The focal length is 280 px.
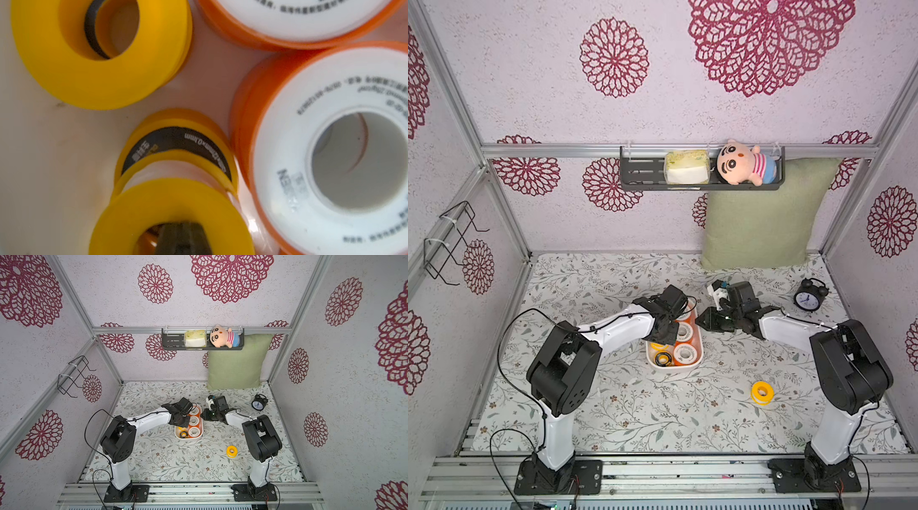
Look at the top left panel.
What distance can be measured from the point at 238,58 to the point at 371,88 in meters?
0.055

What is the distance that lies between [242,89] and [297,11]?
0.147 ft

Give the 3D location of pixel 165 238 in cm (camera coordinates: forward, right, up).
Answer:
(8.8, -1.2, -3.0)

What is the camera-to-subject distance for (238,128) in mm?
115

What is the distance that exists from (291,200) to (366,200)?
27 mm

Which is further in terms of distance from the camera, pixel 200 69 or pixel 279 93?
pixel 200 69

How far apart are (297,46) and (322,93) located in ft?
0.050

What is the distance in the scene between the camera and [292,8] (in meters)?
0.082

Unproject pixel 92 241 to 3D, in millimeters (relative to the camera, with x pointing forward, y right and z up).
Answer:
(90, -35, -32)

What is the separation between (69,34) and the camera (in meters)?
0.093

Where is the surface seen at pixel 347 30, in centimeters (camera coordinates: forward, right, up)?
(8.5, 4.4, 2.9)

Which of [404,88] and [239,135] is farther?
[239,135]

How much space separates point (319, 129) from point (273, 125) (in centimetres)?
1.4

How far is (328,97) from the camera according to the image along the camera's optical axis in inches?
3.44

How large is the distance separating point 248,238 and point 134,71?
0.060 metres

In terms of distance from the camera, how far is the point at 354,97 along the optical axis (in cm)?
8.7

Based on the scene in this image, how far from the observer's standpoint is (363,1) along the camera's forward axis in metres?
0.082

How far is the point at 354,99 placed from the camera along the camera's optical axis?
0.088 metres

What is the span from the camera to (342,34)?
3.37 inches

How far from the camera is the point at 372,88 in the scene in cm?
8.7
